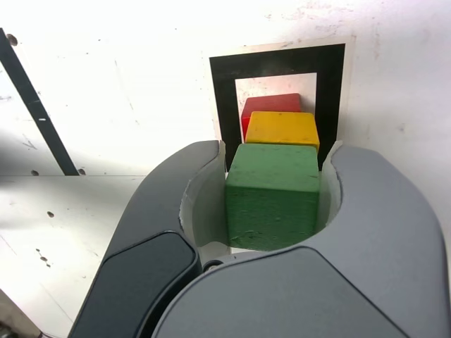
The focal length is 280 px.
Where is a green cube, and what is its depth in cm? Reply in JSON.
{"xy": [273, 193], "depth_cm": 11.2}
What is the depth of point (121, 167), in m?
0.289
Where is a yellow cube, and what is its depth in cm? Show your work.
Location: (281, 129)
Endpoints: (249, 124), (317, 132)
Size in the image = sqrt((317 - 249)^2 + (132 - 124)^2) = 68 px
Real size: about 4.0 cm
Depth = focal length * real size / size in the image = 280 * 4.0 / 68 = 16.5 cm
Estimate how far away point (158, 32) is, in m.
0.206
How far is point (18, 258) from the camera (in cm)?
43.8
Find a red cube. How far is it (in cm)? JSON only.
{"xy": [268, 106], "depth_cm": 20.3}
